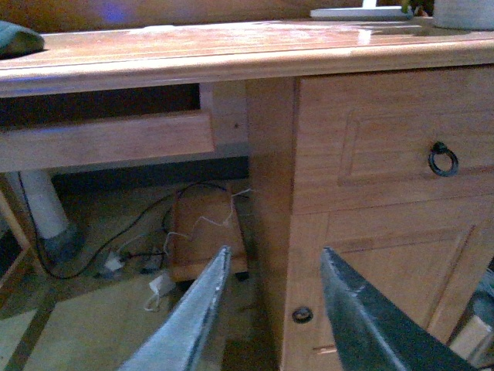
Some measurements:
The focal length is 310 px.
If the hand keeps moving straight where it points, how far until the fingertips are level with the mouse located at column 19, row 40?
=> 30.1 cm.
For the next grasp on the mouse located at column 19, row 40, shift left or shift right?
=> Left.
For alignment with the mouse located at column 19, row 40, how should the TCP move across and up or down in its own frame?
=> 26.3 cm left, then 4.3 cm up.
